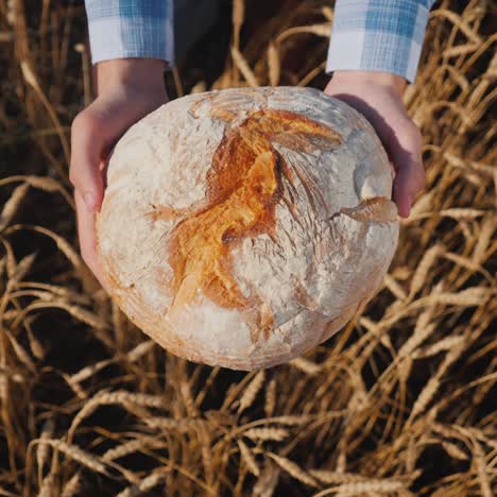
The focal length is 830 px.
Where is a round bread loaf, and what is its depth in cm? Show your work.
Location: (246, 223)
Edges: (106, 280), (389, 166)
Size in pixels = sqrt((389 - 106)^2 + (280 - 166)^2) = 305 px
Actual size: about 25.5 cm
Depth = focal length * actual size / size in pixels = 830 * 25.5 / 305 = 69.4 cm
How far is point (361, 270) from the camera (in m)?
0.700
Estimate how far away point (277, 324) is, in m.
0.686
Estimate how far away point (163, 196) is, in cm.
68.8
